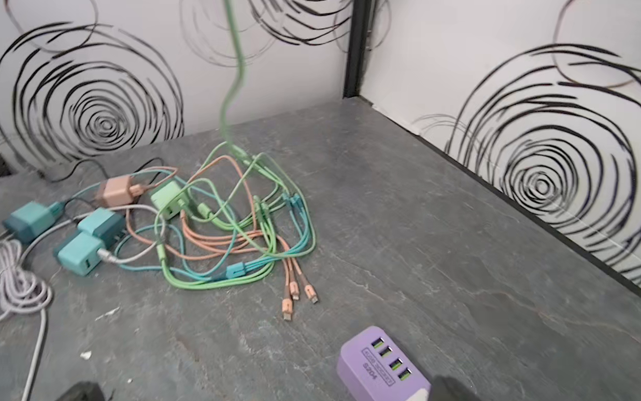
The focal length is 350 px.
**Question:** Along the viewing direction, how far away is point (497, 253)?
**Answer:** 47.4 centimeters

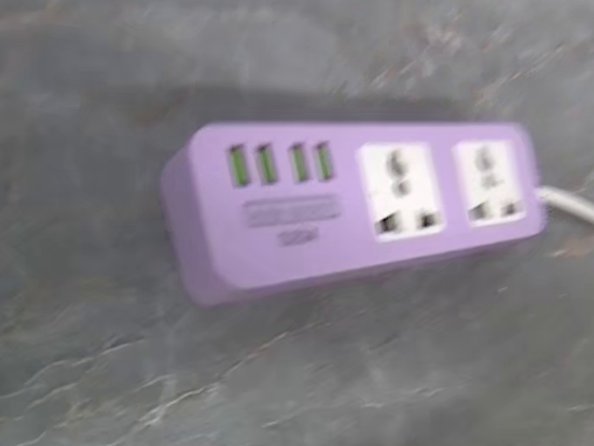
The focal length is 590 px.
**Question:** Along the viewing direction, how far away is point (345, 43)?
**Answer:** 26.8 centimeters

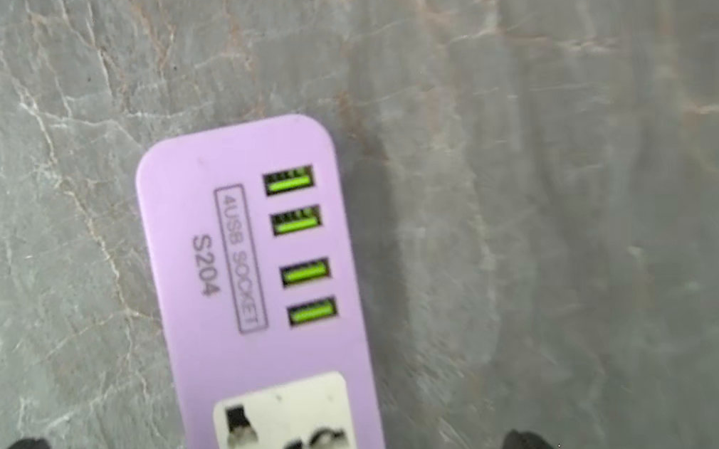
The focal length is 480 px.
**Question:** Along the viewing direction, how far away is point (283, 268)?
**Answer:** 11.9 centimeters

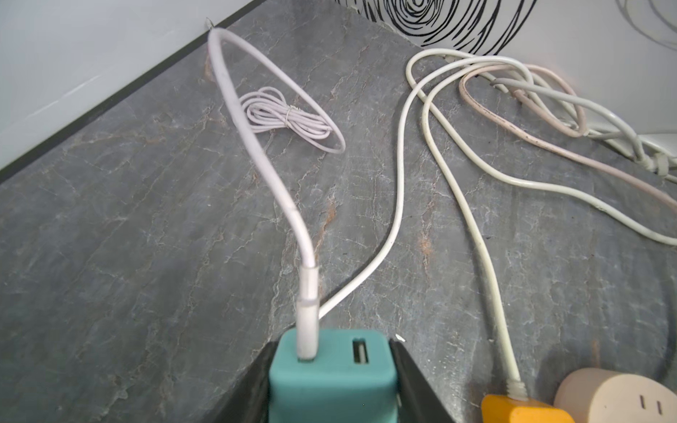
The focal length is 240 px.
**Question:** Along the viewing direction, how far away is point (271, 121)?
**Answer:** 27.6 centimeters

